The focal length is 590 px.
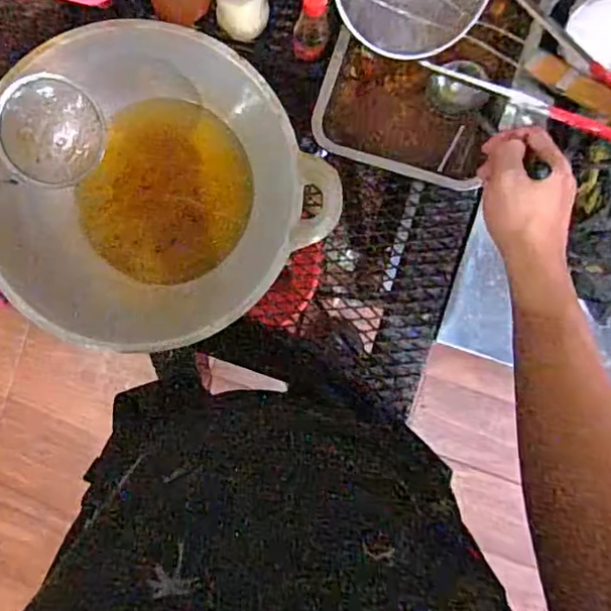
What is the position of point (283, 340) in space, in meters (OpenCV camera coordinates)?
(-0.034, 0.038, 0.762)

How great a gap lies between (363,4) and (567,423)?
1.634 ft

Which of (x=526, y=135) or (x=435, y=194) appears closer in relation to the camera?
(x=526, y=135)

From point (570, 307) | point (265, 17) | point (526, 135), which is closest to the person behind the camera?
point (570, 307)

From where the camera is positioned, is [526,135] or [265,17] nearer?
[526,135]

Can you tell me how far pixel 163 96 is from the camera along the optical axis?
0.696 m

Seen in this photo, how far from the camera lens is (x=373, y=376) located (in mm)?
767

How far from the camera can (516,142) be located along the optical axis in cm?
55.5

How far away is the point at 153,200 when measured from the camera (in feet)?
2.411

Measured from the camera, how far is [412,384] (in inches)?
30.28

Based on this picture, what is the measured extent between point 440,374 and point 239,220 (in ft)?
2.968

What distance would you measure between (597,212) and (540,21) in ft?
0.729

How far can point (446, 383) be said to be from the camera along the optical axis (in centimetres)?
151.5

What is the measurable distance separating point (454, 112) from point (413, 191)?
105 millimetres

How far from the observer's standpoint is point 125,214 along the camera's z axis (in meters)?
0.728

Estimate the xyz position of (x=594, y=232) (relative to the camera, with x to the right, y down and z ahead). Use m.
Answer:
(0.318, -0.092, 0.742)

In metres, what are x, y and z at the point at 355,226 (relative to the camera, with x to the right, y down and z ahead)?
(0.056, -0.106, 0.764)

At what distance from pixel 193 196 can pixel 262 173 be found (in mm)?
106

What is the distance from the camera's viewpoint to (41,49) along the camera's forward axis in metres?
0.596

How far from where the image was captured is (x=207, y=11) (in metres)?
0.708

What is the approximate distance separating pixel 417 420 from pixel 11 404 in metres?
1.012

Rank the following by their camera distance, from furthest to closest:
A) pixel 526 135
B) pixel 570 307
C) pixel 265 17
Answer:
pixel 265 17
pixel 526 135
pixel 570 307
